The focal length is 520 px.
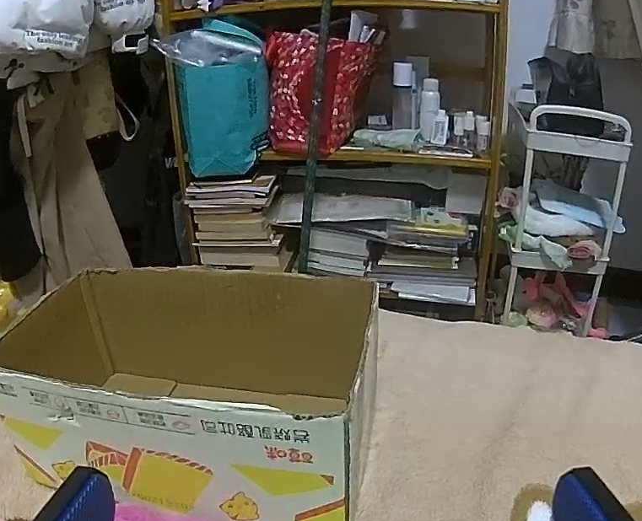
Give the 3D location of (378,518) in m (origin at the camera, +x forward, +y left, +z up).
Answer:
(0.308, -0.037, -0.167)

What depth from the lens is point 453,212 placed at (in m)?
1.135

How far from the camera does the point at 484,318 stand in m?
1.149

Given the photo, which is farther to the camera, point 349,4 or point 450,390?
point 349,4

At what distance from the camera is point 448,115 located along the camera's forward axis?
1.096 m

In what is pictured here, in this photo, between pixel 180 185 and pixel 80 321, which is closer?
pixel 80 321

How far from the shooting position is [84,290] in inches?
15.65

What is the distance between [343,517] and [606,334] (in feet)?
3.574

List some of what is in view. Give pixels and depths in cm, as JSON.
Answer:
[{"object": "cluttered shelf", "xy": [337, 3], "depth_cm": 91.3}, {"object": "tan blanket", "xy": [632, 421], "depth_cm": 36.7}]

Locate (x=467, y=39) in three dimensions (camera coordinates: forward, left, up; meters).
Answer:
(1.129, -0.342, 0.535)

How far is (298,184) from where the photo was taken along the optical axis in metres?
1.136

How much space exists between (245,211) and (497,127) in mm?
556

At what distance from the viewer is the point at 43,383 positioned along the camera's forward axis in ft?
0.855

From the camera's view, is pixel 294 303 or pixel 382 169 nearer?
pixel 294 303

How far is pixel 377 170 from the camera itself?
1110 mm

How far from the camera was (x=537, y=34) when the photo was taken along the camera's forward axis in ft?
3.566

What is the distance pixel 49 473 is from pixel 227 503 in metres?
0.143

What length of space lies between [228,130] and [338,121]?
0.731 feet
